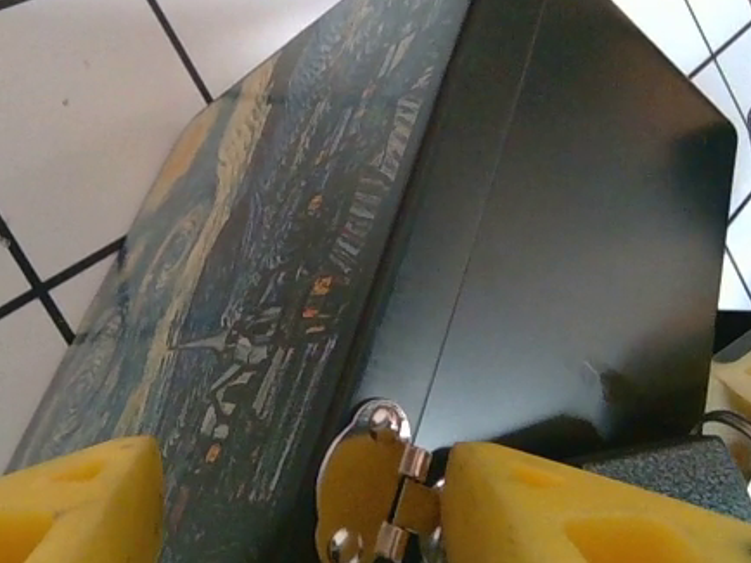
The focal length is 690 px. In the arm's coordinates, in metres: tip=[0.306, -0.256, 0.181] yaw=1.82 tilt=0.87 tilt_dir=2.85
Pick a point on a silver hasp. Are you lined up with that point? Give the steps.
Silver hasp: pixel (367, 489)
Spot straight below the gripper: (289, 470)
Offset right in the image ~ 0.010 m
Offset up in the image ~ -0.002 m
Image right, in the arm's axes = (cos(yaw), sin(yaw)) = (cos(1.82), sin(1.82)) = (-0.247, 0.969)
Image up, in the arm's axes = (-sin(yaw), cos(yaw)) = (-0.969, -0.247)
Move = offset right * image right + offset up * image up = 0.010 * (-0.247, 0.969) + (-0.002) * (-0.969, -0.247) = (-0.001, 0.010) m
Goal = tip + move = (0.306, -0.256) + (-0.001, 0.010) = (0.305, -0.246) m
Distance to move = sqrt((-0.001)**2 + 0.010**2) = 0.010 m
Lined up (within 0.02 m)? 0.010 < 0.02, so yes
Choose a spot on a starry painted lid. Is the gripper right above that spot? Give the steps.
Starry painted lid: pixel (267, 255)
Spot straight below the gripper: (289, 470)
Offset right in the image ~ 0.016 m (measured in the arm's xy plane; from this camera angle, the point appears left of the landing spot)
Offset up in the image ~ 0.040 m
Image right, in the arm's axes = (cos(yaw), sin(yaw)) = (cos(1.82), sin(1.82)) = (-0.247, 0.969)
Image up, in the arm's axes = (-sin(yaw), cos(yaw)) = (-0.969, -0.247)
Move = offset right * image right + offset up * image up = 0.016 * (-0.247, 0.969) + 0.040 * (-0.969, -0.247) = (-0.043, 0.006) m
Goal = tip + move = (0.306, -0.256) + (-0.043, 0.006) = (0.263, -0.250) m
Distance to move = sqrt((-0.043)**2 + 0.006**2) = 0.043 m
Lined up (within 0.02 m)? 0.043 >= 0.02, so no
